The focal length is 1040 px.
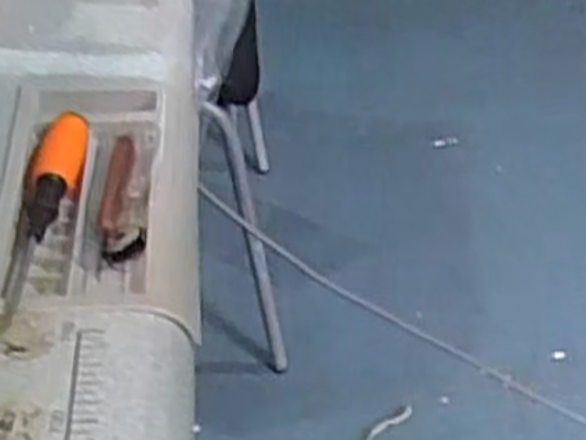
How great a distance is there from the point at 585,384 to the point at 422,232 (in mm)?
400

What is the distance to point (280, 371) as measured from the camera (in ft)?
4.446

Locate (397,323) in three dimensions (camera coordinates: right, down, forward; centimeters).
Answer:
(14.2, 14.0, 141.0)

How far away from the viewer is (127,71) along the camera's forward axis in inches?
24.19

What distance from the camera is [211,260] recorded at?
1.430m

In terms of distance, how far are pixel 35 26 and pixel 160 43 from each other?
0.274 feet

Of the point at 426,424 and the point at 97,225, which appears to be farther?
the point at 426,424

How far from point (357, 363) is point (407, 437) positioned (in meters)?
0.144

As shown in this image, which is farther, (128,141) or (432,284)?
(432,284)

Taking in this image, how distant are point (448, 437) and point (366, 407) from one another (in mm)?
113

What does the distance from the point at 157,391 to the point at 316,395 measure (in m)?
0.912

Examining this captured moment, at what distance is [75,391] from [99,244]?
9.6 cm

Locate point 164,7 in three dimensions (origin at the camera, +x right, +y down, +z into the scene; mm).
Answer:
(-83, -137, 668)

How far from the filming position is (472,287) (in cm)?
156.7

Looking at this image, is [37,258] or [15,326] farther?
[37,258]

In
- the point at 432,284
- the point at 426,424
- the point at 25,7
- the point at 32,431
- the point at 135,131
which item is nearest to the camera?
the point at 32,431

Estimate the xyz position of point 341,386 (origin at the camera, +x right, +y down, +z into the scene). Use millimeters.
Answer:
(62, 216, 1345)

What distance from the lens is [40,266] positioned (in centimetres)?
50.7

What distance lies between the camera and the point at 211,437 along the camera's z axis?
4.147 feet

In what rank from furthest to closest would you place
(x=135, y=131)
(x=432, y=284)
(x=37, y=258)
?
(x=432, y=284)
(x=135, y=131)
(x=37, y=258)

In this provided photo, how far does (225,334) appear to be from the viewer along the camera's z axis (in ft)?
4.499

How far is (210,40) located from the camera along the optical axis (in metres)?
1.111

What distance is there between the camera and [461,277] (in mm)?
1571
